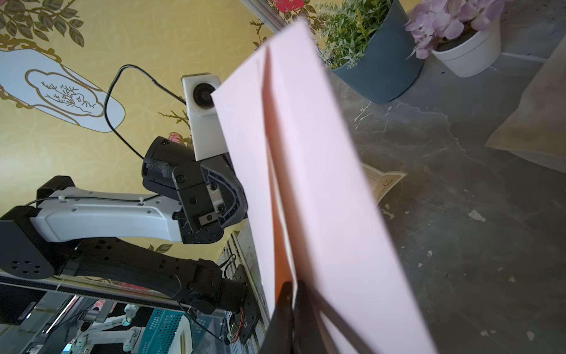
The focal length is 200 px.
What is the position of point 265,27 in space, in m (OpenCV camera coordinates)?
(-0.084, -0.499, 0.707)

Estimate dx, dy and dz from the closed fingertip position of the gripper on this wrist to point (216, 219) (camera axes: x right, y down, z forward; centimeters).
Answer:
(-8.0, -0.9, 12.2)

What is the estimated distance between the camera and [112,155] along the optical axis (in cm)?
59.1

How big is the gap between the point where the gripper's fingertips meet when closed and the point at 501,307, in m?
0.20

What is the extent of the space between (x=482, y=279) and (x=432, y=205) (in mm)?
84

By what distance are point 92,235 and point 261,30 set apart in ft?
2.38

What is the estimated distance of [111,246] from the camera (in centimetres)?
35.0

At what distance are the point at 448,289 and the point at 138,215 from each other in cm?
38.5

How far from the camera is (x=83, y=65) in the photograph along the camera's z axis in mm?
528

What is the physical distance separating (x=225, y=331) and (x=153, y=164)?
46.0cm

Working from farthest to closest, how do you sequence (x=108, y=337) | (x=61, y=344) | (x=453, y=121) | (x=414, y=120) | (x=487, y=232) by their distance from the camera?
1. (x=108, y=337)
2. (x=61, y=344)
3. (x=414, y=120)
4. (x=453, y=121)
5. (x=487, y=232)

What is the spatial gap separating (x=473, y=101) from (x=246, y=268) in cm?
56.6

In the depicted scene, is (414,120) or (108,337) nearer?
(414,120)

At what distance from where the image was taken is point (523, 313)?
0.16 m

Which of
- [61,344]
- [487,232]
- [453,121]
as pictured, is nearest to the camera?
[487,232]

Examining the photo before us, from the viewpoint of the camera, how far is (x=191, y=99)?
0.18m

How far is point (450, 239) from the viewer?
21.8cm

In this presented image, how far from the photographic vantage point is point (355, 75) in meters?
0.34

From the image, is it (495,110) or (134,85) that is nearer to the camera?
(495,110)

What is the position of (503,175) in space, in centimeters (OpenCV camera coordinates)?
(22.2, -0.3, 20.6)

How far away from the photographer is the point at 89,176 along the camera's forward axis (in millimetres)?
579

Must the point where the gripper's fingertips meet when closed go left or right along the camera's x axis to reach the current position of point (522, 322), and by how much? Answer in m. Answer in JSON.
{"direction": "right", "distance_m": 0.185}

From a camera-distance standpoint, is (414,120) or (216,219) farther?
(414,120)

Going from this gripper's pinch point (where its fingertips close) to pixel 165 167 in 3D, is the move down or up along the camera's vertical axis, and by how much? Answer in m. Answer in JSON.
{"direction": "up", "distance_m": 0.062}

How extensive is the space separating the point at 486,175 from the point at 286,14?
2.356 feet

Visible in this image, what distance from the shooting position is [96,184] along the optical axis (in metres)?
0.59

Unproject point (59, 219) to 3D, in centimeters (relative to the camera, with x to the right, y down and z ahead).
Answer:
(-30.6, 5.1, 26.4)
